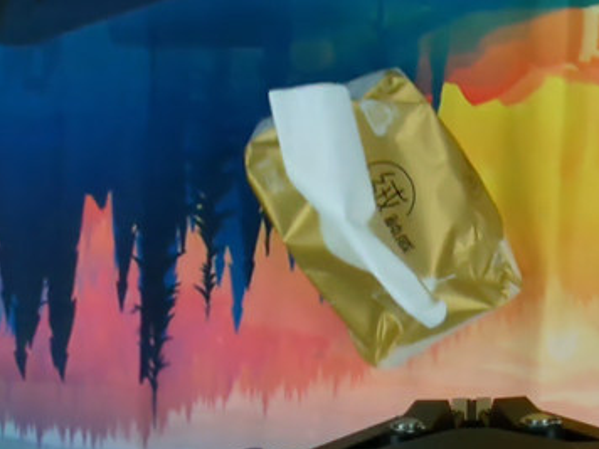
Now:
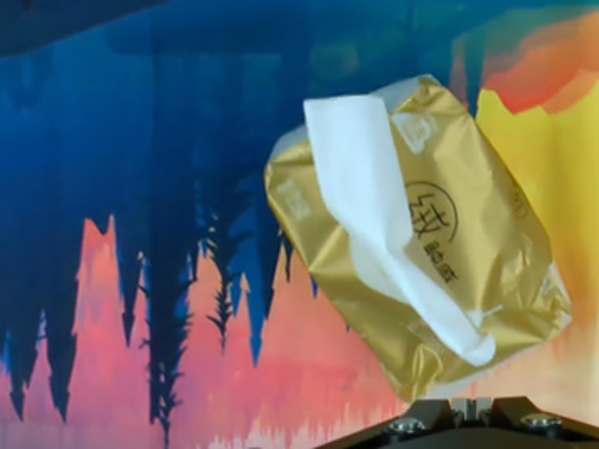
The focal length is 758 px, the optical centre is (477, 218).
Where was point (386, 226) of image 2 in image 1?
[347, 199]
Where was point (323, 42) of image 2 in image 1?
[302, 39]
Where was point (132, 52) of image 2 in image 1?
[130, 46]
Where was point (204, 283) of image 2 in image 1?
[191, 255]
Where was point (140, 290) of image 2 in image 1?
[133, 260]
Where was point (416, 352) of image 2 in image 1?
[380, 319]
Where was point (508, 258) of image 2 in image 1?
[461, 231]
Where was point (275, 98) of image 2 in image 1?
[258, 87]
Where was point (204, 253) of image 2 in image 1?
[192, 228]
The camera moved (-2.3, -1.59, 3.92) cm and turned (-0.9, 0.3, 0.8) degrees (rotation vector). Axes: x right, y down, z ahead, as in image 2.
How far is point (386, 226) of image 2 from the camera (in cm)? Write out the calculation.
Same point in image 1: (347, 199)
Lens distortion: small
Without the rotation = (347, 199) rotated by (0.9, -0.3, -0.8) degrees = (343, 189)
Shift in x = 343 − 386 = -43 px
Pixels from centre = 343 − 477 = -134 px
Depth = (focal length × move right − pixels from centre × move ahead) ÷ shift = (758 × (-2.3) − (-134) × 3.92) ÷ (-43) = (-1743.4 − (-525.28)) ÷ (-43) = -1218.12 ÷ (-43) = 28.3 cm
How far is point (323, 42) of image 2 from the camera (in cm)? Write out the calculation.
Same point in image 1: (302, 39)
Lens distortion: small
Without the rotation = (302, 39) rotated by (0.9, -0.3, -0.8) degrees = (295, 29)
Shift in x = 295 − 323 = -28 px
Pixels from centre = 295 − 477 = -182 px
Depth = (focal length × move right − pixels from centre × move ahead) ÷ shift = (758 × (-2.3) − (-182) × 3.92) ÷ (-28) = (-1743.4 − (-713.44)) ÷ (-28) = -1029.96 ÷ (-28) = 36.8 cm
